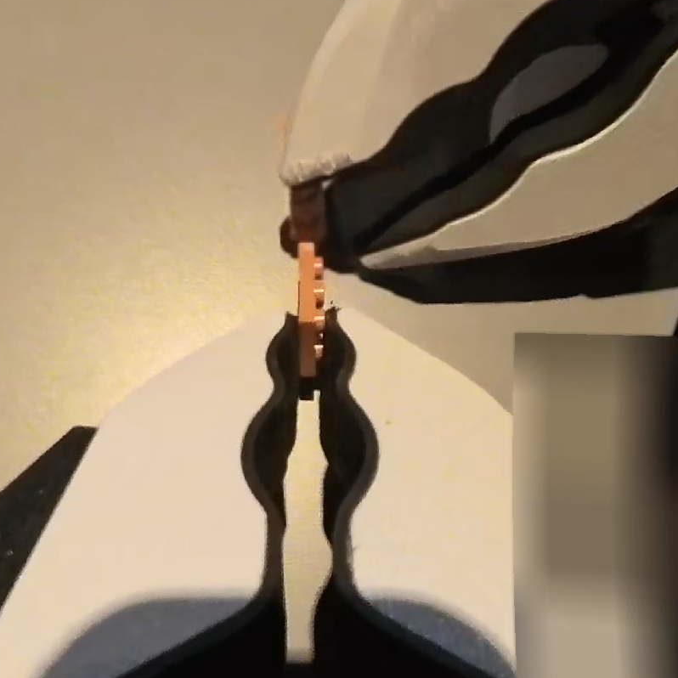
In the comparison between pixel <364, 300> and pixel <430, 395>, the closer to the camera is pixel <430, 395>.
The difference in camera distance, pixel <429, 121> minus pixel <403, 123>, is 48 mm.
Pixel <228, 448> lies at roughly 90 mm from the camera.
Pixel <489, 575> has a depth from the camera of 73 mm.
From where the picture was taken, pixel <184, 538> is about 76 mm away.
